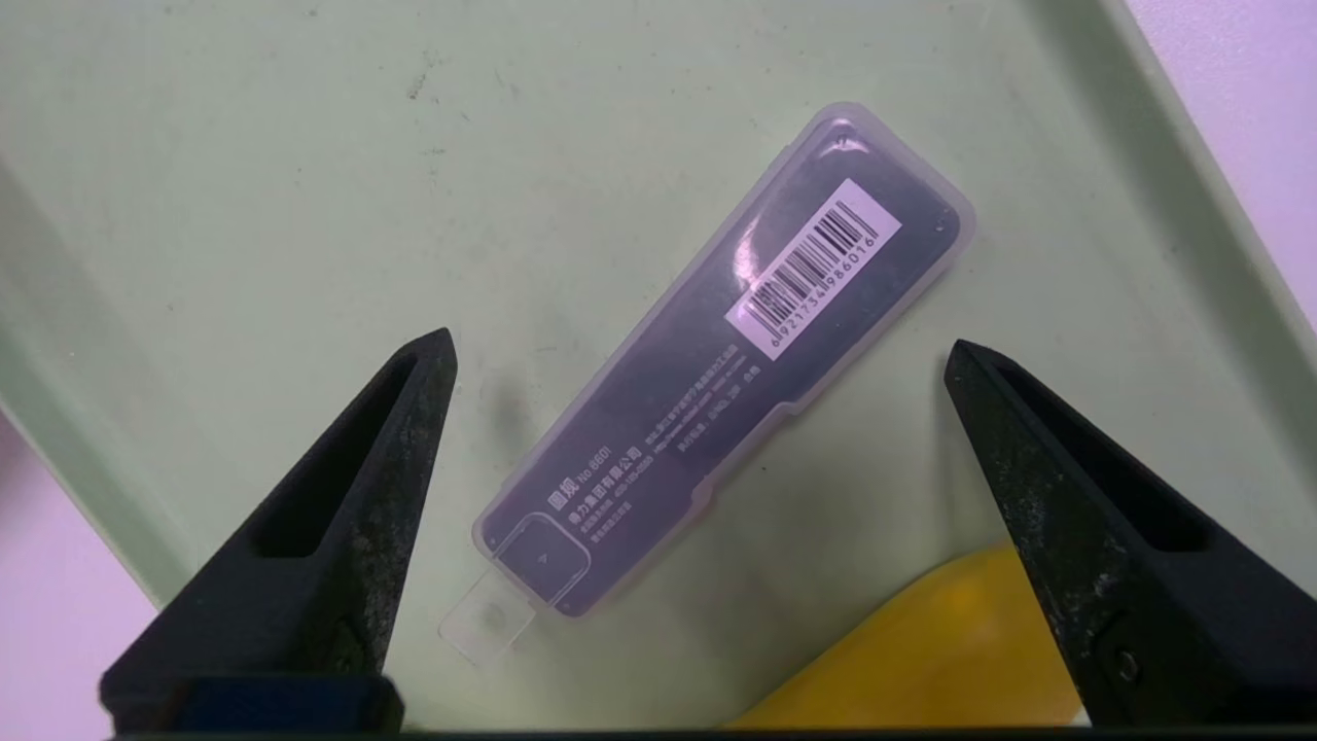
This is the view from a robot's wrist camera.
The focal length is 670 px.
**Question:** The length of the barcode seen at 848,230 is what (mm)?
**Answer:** 34 mm

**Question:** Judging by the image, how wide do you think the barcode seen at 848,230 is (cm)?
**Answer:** 1.2 cm

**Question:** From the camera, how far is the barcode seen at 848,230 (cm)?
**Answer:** 11.9 cm

